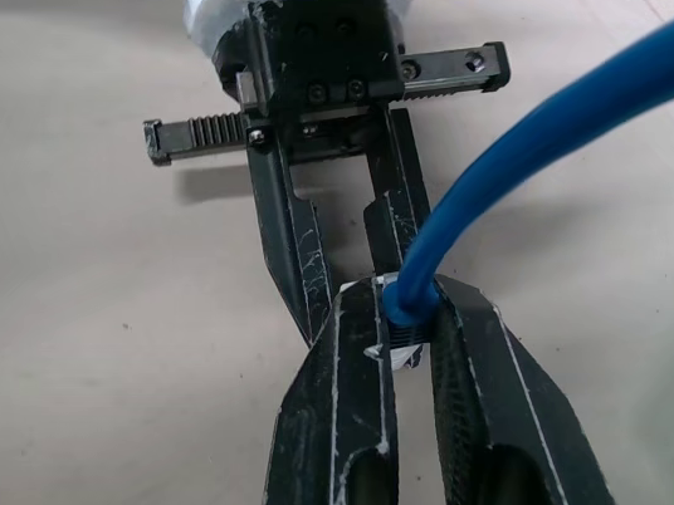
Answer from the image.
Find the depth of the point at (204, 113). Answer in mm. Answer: It's 171mm away.
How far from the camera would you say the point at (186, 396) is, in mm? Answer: 132mm.
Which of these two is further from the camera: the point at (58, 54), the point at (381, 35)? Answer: I'd go with the point at (58, 54).
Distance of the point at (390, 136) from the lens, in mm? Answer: Close to 136mm.
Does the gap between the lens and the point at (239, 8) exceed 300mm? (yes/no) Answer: no
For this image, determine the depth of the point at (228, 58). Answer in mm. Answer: The depth is 131mm.
